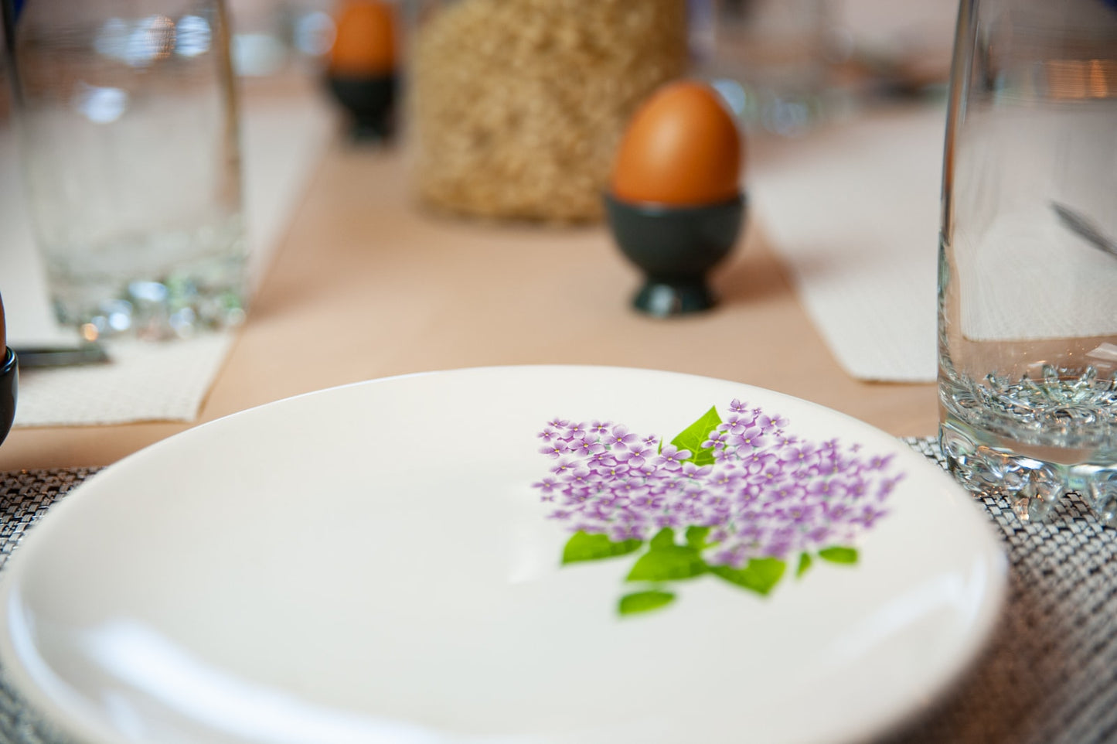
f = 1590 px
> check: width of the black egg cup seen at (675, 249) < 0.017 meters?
no
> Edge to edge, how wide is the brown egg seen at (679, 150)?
about 0.044 meters
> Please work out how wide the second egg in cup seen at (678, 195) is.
about 0.049 meters
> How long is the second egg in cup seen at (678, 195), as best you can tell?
about 0.084 meters
